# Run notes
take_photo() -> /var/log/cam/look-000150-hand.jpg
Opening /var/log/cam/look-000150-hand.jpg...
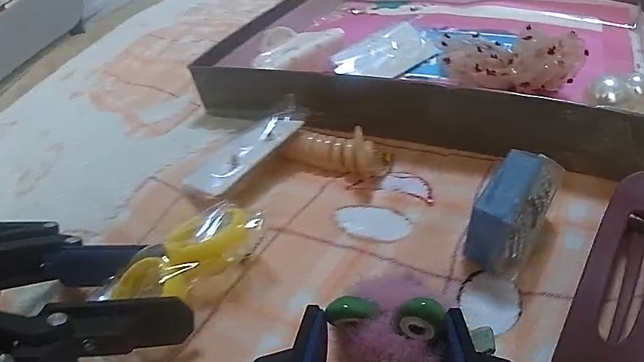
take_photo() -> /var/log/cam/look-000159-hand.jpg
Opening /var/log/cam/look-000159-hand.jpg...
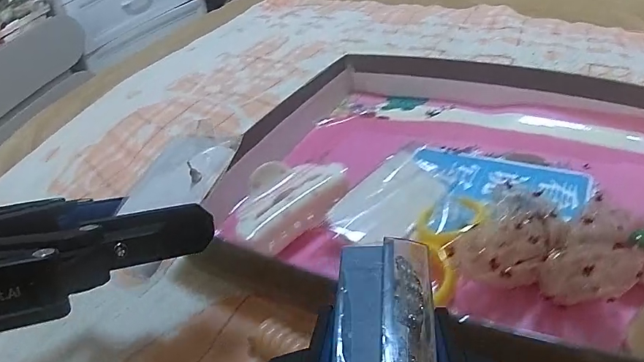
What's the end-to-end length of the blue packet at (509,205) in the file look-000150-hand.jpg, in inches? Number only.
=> 2.0
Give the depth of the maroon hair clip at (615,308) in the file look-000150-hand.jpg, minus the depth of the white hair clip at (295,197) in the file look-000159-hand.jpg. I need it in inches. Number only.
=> -4.5
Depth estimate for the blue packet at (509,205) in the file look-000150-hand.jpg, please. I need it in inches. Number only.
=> 6.0
